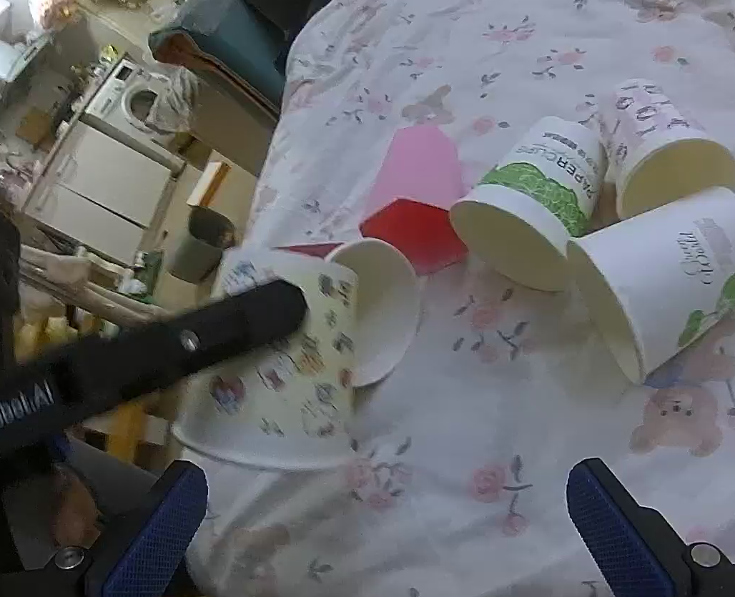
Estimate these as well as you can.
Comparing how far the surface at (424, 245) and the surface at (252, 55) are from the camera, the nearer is the surface at (424, 245).
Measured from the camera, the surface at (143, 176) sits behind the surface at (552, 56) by 216.6 centimeters.
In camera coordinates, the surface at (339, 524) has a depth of 23.9 centimeters.
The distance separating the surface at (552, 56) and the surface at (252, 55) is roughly 45.0 centimeters.
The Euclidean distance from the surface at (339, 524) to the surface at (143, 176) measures 280.4 centimeters.
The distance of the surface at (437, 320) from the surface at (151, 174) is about 280.8 centimeters.
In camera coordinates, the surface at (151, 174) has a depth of 253.6 centimeters.
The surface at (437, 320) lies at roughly 27.5 centimeters from the camera.
